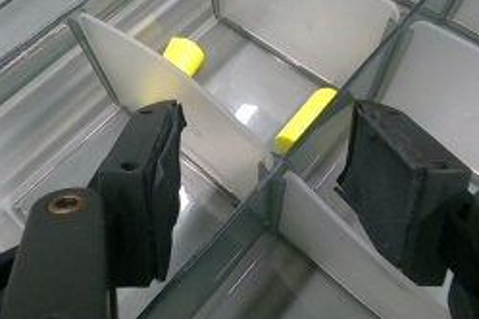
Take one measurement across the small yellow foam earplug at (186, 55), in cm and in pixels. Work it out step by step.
Real size ~ 1.2 cm
Edges: (169, 42), (198, 64)
Size in pixels = sqrt((198 - 169)**2 + (64 - 42)**2) = 36 px
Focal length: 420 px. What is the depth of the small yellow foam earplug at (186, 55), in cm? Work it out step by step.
Distance = focal length * real size / size in pixels = 420 * 1.2 / 36 = 14.0 cm
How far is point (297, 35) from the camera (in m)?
0.130
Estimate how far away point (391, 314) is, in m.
0.090
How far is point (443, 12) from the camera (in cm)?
13.7
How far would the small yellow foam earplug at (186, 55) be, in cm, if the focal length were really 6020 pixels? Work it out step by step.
Distance = focal length * real size / size in pixels = 6020 * 1.2 / 36 = 200.7 cm
